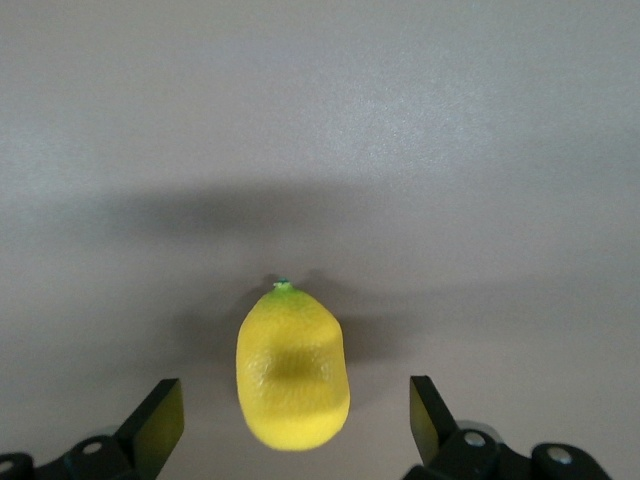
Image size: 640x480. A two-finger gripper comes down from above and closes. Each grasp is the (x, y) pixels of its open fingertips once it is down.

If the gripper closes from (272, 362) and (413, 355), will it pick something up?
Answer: No

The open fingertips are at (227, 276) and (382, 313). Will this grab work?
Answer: No

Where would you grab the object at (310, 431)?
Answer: [[224, 364], [364, 350]]

